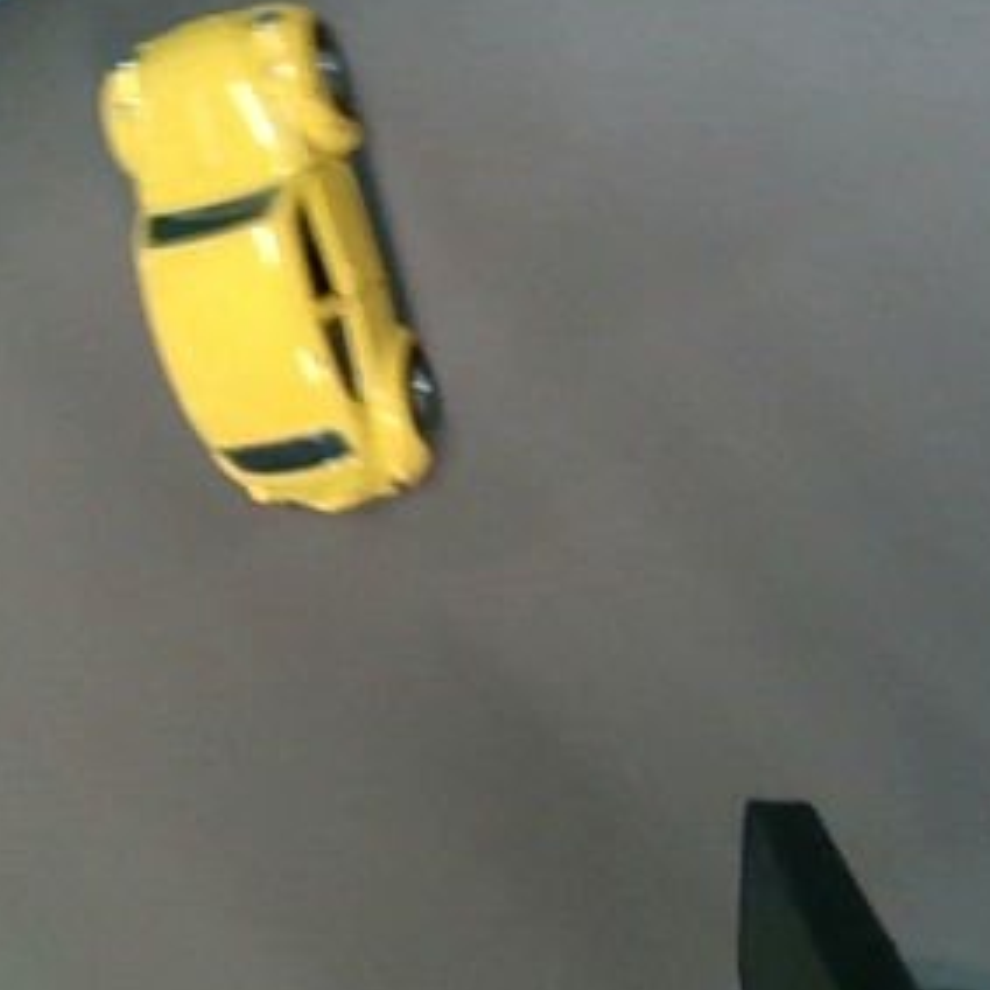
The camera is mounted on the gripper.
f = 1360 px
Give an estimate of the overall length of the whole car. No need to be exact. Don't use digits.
Four inches.
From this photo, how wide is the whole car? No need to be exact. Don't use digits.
Two inches.
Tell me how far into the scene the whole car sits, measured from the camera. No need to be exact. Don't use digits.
Ten inches.
